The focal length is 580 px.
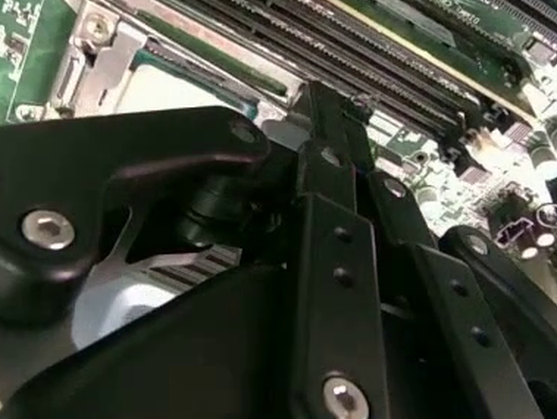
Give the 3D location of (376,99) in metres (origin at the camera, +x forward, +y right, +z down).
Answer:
(0.182, 0.031, -0.035)

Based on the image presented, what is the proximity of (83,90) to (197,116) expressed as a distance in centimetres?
9.7

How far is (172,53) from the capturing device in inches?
7.05

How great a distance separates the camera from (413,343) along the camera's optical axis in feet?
0.291

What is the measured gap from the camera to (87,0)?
16.7 cm

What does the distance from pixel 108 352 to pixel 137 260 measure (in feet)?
0.117

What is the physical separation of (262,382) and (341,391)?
1.0 centimetres

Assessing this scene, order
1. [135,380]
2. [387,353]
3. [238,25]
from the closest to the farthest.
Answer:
[135,380] < [387,353] < [238,25]

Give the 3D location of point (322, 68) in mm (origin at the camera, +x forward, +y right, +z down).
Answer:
(177, 14, -44)

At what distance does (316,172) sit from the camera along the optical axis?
0.365 ft

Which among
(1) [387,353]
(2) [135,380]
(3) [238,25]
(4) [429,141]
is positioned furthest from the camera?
(4) [429,141]

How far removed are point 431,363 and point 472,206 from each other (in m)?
0.140

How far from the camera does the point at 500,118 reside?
16.9cm

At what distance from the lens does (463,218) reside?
0.217 m

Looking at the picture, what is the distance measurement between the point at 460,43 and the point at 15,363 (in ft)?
0.435

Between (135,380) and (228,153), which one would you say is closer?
(135,380)

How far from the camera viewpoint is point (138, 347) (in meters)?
0.068

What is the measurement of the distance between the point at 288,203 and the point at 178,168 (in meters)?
0.021

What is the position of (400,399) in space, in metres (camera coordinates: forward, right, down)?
(0.078, 0.016, 0.025)

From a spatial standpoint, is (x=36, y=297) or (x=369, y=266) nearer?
(x=36, y=297)

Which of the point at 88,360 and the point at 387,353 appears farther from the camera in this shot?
the point at 387,353

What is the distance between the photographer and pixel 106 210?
0.087m

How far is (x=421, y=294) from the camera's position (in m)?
0.092
